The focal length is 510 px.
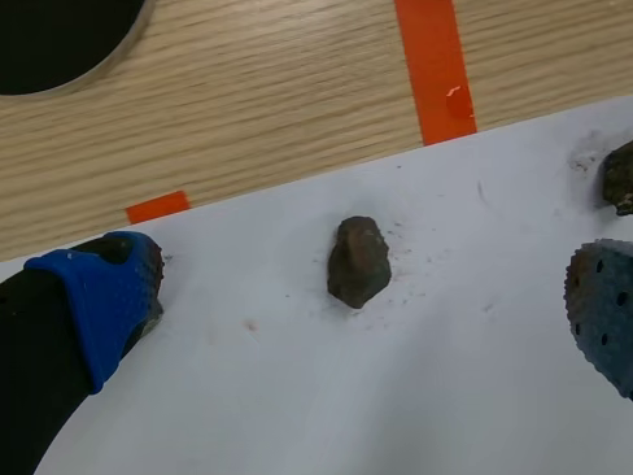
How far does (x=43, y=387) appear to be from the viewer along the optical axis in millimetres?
80

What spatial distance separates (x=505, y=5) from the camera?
180 millimetres

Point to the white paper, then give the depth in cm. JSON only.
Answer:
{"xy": [405, 449], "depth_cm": 19.4}

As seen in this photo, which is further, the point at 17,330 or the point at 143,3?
the point at 143,3

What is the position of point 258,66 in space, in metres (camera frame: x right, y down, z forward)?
(-0.019, -0.056, 0.168)

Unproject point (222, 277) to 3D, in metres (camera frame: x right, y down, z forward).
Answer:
(-0.032, 0.014, 0.174)

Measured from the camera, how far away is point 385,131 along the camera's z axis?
17.8 centimetres

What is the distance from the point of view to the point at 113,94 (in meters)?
0.16

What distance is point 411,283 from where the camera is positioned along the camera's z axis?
186 mm

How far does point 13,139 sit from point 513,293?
0.18 m

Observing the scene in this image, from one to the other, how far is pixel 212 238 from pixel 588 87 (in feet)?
0.48

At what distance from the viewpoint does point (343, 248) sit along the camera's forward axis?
0.17m

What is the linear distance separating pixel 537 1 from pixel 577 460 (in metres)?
0.18

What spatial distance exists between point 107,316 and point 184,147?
0.274 feet

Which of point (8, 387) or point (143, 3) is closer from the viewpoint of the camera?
point (8, 387)

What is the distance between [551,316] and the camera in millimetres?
198

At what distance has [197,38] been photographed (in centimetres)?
16.3

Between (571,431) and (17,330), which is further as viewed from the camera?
(571,431)
